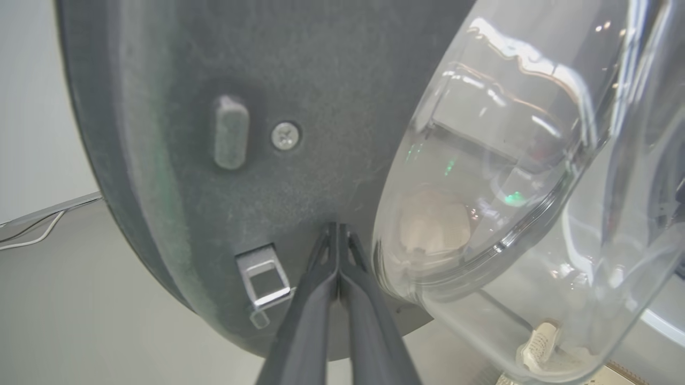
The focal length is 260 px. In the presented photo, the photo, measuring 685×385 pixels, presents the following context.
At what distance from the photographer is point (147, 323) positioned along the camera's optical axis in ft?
1.438

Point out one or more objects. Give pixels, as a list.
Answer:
- bulging glass bowl (508,161)
- metal latch hook (265,277)
- washing machine door (213,64)

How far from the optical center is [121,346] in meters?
0.408

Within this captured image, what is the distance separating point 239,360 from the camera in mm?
416

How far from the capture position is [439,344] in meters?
0.503

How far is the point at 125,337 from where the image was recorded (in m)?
0.421

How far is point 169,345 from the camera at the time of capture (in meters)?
0.415

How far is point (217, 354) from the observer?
1.362 feet

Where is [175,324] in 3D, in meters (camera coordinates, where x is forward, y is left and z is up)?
(0.440, 0.292, -0.205)

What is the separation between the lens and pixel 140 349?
1.332ft
